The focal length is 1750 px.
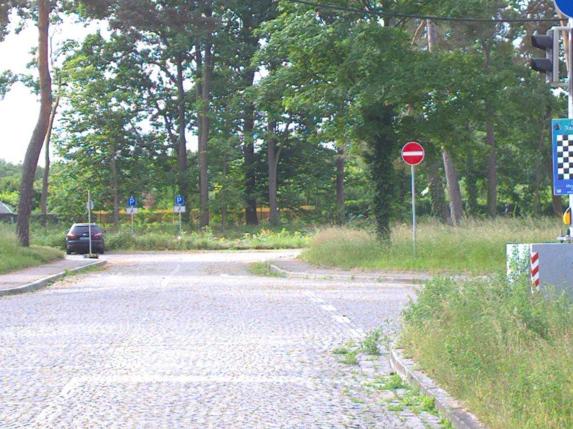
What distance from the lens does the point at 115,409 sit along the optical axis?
45.1 ft

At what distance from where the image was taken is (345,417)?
13.5 meters

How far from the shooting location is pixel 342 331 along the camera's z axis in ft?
74.5

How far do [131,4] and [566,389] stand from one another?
170ft

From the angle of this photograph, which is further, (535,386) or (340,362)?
(340,362)

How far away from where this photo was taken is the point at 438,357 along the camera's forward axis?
53.8ft

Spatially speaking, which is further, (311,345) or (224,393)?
(311,345)

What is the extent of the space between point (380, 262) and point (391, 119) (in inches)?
202

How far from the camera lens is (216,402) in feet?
47.1

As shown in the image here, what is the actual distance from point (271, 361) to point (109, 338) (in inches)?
153

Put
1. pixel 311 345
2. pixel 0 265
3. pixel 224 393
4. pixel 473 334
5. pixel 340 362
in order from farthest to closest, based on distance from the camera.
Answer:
pixel 0 265
pixel 311 345
pixel 340 362
pixel 473 334
pixel 224 393

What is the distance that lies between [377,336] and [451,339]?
4.52 m

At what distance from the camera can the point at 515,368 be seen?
47.0ft

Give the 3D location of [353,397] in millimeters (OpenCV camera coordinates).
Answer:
(572, 1555, 15032)

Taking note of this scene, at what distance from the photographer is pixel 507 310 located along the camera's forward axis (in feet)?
51.7

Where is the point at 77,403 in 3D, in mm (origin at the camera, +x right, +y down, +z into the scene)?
(-1691, 1516, 14116)

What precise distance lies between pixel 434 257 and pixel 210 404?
31.2 metres

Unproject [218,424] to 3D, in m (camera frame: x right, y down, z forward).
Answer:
(-0.49, 1.53, 12.79)

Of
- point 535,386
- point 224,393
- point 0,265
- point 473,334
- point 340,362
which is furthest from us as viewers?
point 0,265

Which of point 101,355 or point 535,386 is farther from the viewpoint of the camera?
point 101,355

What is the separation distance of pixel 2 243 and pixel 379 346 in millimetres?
30716

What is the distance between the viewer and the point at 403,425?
1344 cm

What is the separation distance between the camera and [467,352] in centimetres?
1602
